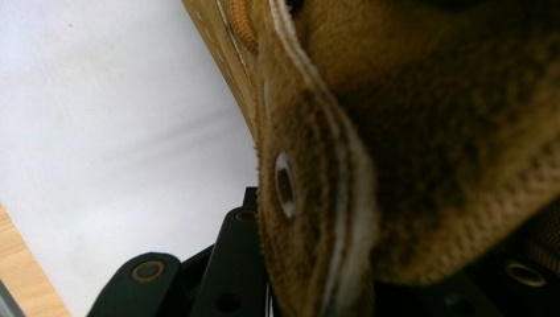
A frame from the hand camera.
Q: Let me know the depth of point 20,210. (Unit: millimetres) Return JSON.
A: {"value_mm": 175}
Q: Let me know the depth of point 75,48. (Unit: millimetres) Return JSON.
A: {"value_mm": 158}
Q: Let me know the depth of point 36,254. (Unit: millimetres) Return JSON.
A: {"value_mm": 182}
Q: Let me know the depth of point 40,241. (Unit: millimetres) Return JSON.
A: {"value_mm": 180}
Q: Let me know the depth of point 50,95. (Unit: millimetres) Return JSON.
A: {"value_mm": 162}
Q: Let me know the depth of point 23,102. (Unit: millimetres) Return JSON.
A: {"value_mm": 162}
